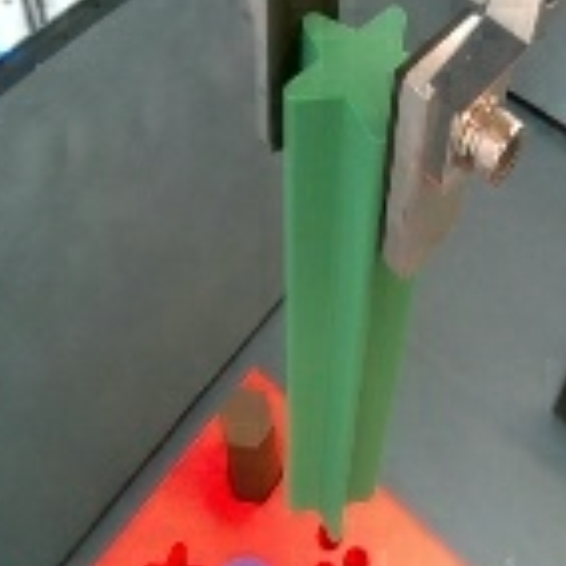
Input: What distance is the point at (428,388) from the camera at? Answer in a sentence.
Output: Measured from the camera, the point at (428,388) is 47.9 centimetres away.
Input: Tell me the distance between the camera and the point at (237,125). Answer in a sentence.
Output: Seen from the camera, the point at (237,125) lies at a depth of 49.8 centimetres.
Input: Estimate the camera's range to the point at (564,141). Answer in a sentence.
Output: In camera coordinates, the point at (564,141) has a depth of 60.6 centimetres.
Input: The point at (225,308) — depth? Tell me briefly.
Output: The point at (225,308) sits 48.9 centimetres from the camera.
Input: For this image, determine the depth of the point at (89,233). Answer in a sentence.
Output: The distance from the camera to the point at (89,233) is 43.7 centimetres.
Input: What's the z-distance of the point at (45,536) from the camera? Answer in a sentence.
Output: The camera is separated from the point at (45,536) by 41.6 centimetres.
Input: the point at (177,296) further than 30 centimetres from cam
Yes or no?
Output: yes
